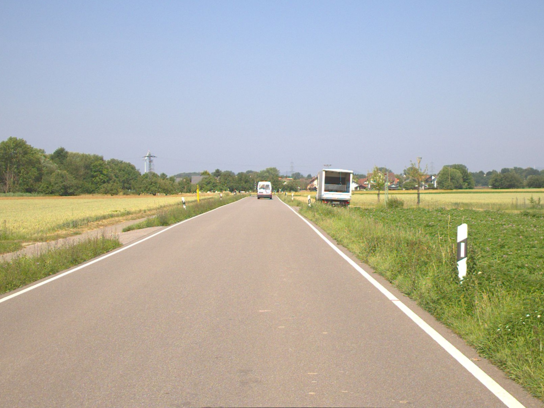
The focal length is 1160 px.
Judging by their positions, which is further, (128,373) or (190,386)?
(128,373)

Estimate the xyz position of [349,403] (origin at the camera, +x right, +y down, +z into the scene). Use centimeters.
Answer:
(55, 140, 826)

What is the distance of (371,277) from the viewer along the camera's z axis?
19.7 m

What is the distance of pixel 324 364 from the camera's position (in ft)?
32.9

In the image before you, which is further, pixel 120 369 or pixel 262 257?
pixel 262 257

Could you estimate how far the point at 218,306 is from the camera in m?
14.6

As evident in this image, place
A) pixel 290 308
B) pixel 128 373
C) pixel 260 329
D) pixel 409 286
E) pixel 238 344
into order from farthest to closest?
1. pixel 409 286
2. pixel 290 308
3. pixel 260 329
4. pixel 238 344
5. pixel 128 373

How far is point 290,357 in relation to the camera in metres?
10.4

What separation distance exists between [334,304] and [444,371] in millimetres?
5264

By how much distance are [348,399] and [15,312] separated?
24.8 feet

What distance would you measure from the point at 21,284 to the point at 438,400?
11.3 metres

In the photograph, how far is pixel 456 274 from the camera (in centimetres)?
1521

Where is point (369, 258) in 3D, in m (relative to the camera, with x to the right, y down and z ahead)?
(2.04, 1.14, 24.30)

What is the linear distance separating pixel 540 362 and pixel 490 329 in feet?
7.58

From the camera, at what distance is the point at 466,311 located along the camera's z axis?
1259 centimetres

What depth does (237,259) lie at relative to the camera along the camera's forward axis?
23881mm

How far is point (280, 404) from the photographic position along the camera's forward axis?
8.11 m

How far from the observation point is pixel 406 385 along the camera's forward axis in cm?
901

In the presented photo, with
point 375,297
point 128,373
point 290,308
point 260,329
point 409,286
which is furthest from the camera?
point 409,286

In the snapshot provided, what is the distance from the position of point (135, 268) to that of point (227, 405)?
47.9ft

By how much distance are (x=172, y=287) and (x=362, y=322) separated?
5.21 meters

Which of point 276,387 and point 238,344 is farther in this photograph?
point 238,344

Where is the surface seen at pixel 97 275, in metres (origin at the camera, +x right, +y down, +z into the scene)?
(-3.12, 1.27, 20.82)
